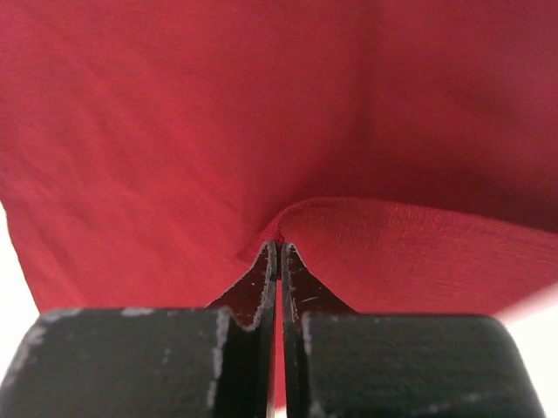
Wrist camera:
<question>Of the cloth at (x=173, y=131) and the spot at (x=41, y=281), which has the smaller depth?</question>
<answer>cloth at (x=173, y=131)</answer>
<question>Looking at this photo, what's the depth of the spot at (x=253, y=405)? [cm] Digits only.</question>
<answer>6.5</answer>
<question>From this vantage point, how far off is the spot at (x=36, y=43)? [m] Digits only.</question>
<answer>0.278</answer>
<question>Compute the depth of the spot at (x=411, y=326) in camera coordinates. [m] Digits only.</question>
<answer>0.034</answer>
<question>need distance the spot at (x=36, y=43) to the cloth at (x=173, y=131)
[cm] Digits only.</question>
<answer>14.9</answer>
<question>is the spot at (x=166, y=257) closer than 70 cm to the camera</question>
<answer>Yep</answer>
